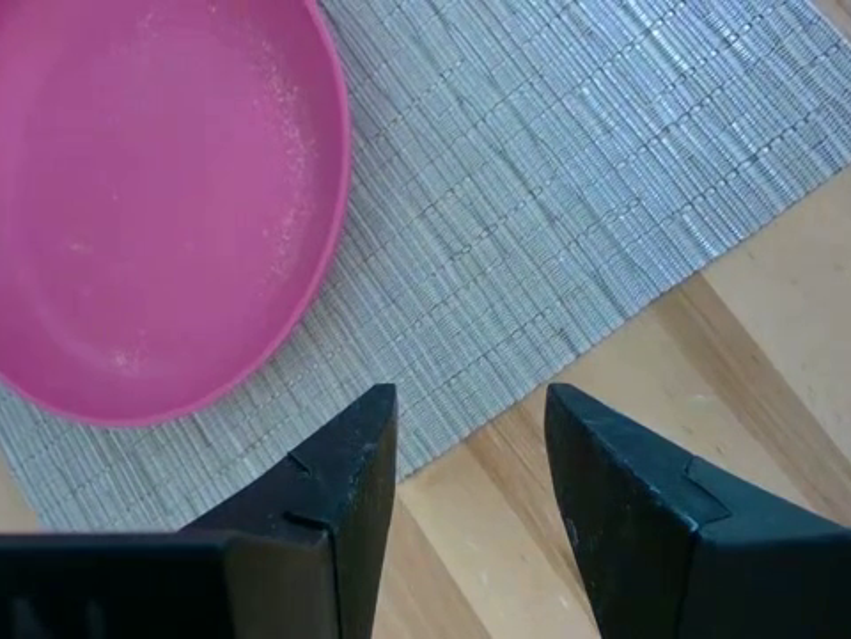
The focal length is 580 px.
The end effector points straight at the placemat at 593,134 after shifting 4.4cm right and 4.5cm up.
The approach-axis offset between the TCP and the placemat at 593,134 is 10.7cm.
